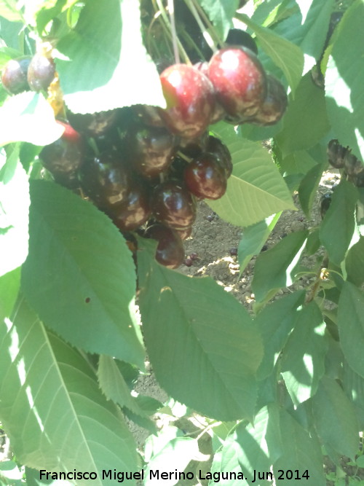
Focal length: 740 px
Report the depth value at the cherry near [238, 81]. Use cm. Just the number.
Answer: 24.9
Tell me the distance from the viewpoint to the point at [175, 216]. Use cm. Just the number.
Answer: 28.4
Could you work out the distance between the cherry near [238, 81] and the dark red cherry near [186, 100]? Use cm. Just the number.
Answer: 2.0
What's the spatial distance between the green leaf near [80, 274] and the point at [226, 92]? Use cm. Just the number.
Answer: 8.3
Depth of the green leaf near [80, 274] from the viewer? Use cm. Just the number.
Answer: 26.7
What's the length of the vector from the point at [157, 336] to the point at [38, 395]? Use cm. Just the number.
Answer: 5.1
